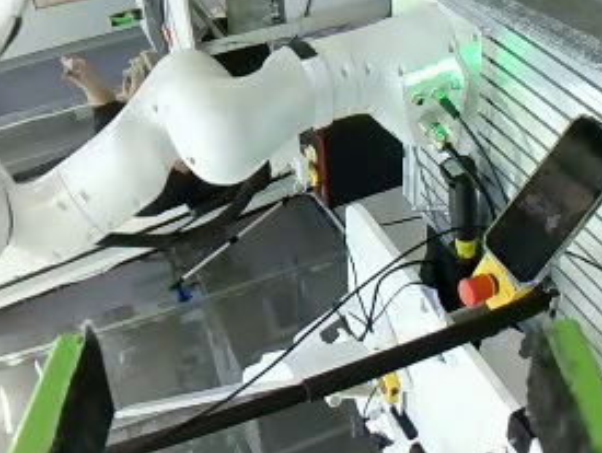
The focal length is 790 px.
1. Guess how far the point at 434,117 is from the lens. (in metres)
Approximately 1.028 metres.
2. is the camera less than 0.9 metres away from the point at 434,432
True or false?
False.
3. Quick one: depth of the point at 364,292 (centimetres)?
The camera is 134.2 centimetres from the point at 364,292.
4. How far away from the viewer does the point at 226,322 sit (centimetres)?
Its depth is about 385.7 centimetres.
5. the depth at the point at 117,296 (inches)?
It's about 153.6 inches away.
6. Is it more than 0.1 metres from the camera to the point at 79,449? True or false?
True.
